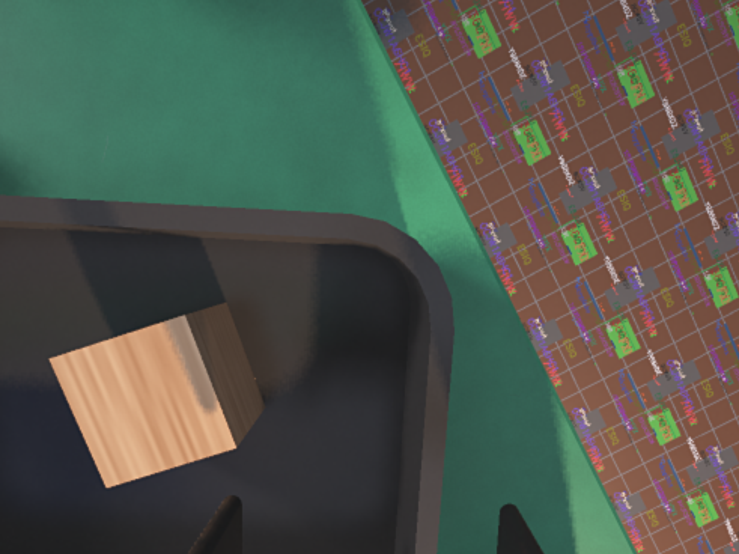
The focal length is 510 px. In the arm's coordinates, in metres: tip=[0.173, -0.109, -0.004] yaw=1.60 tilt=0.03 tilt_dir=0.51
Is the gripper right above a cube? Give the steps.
Cube: at (161, 395)
Going straight down, the gripper lands at: (370, 442)
Error right in the image ≈ -0.067 m
Error up in the image ≈ 0.031 m
Image right, in the arm's axes = (cos(yaw), sin(yaw)) = (cos(1.60), sin(1.60)) = (-0.029, 1.000)
Image up, in the arm's axes = (-sin(yaw), cos(yaw)) = (-1.000, -0.029)
Move = error right · image right + error up · image up = -0.067 · (-0.029, 1.000) + 0.031 · (-1.000, -0.029) = (-0.029, -0.068) m
New position = tip + move = (0.173, -0.109) + (-0.029, -0.068) = (0.144, -0.177) m
Length of the move = √((-0.029)² + (-0.068)²) = 0.074 m
Lined up (within 0.02 m)? 0.074 ≥ 0.02, so no
